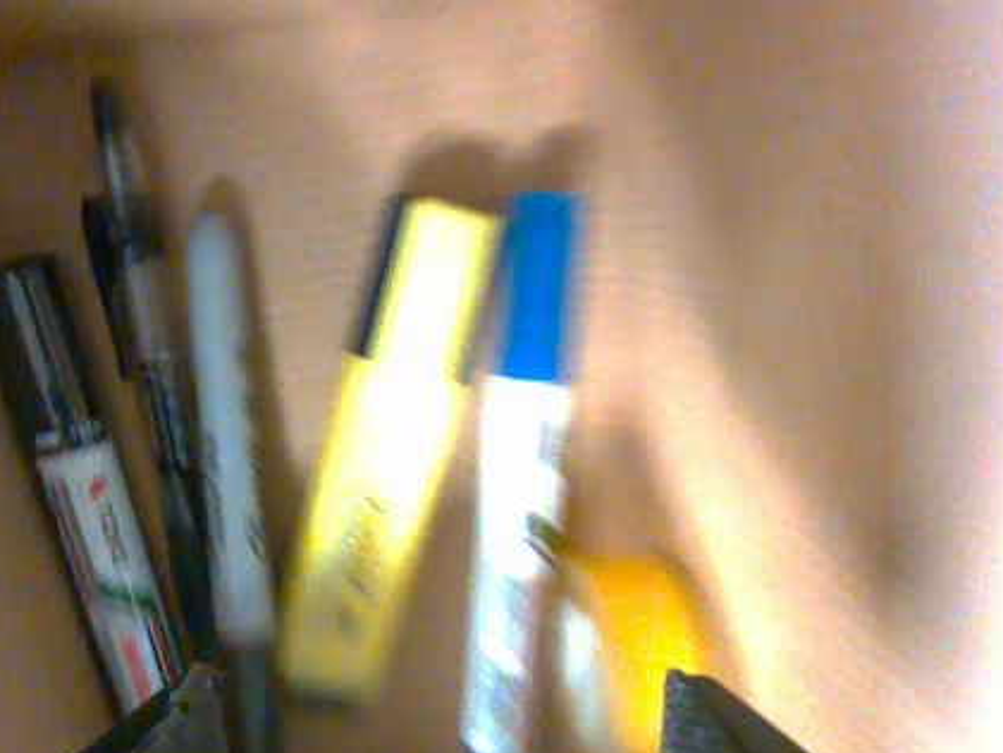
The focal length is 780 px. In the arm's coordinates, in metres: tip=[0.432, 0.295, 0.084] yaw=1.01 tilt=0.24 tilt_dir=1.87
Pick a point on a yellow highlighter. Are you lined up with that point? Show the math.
Yellow highlighter: pixel (395, 419)
Going straight down, the gripper lands at: (395, 507)
Offset right in the picture ≈ 0.001 m
Offset up in the picture ≈ 0.019 m
Picture right, in the arm's axes = (cos(yaw), sin(yaw)) = (cos(1.01), sin(1.01)) = (0.532, 0.847)
Picture up, in the arm's axes = (-sin(yaw), cos(yaw)) = (-0.847, 0.532)
Move = offset right × picture right + offset up × picture up = 0.001 × (0.532, 0.847) + 0.019 × (-0.847, 0.532) = (-0.016, 0.011) m
Goal = tip + move = (0.432, 0.295) + (-0.016, 0.011) = (0.416, 0.306) m
Length of the move = √((-0.016)² + 0.011²) = 0.019 m
Lined up (within 0.02 m)? 0.019 < 0.02, so yes
